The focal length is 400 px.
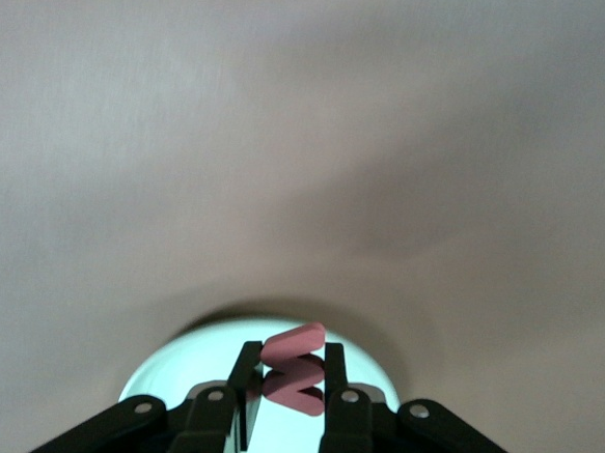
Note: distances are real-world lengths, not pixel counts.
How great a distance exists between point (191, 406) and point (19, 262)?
0.20 meters

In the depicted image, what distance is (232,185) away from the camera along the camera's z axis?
0.790ft

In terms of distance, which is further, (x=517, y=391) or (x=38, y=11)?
(x=517, y=391)

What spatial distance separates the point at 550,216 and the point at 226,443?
249 millimetres

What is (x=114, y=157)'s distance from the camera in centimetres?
23.3

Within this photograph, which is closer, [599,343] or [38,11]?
[38,11]

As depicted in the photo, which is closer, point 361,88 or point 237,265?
point 361,88

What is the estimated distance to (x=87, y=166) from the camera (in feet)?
0.77

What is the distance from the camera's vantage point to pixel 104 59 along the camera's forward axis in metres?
0.21

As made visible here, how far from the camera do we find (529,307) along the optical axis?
0.28m

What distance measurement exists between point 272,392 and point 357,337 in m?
0.15

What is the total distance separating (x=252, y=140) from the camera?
0.760ft

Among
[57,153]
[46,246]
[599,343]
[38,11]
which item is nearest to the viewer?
[38,11]

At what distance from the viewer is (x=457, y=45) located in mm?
216

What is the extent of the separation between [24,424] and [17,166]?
0.20 meters

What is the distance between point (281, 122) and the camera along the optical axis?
0.23m

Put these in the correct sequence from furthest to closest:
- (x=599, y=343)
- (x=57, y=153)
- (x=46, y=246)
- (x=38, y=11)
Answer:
(x=599, y=343) > (x=46, y=246) > (x=57, y=153) > (x=38, y=11)

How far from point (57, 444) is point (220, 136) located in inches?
6.66

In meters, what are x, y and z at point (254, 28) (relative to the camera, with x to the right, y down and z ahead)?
(-0.025, -0.104, 0.210)

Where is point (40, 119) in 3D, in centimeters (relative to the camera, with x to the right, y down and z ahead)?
(-14.3, -5.9, 22.4)

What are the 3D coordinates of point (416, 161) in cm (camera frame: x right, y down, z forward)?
(6.9, -3.9, 23.9)

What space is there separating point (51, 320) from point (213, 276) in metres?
0.11

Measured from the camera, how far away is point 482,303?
278 millimetres
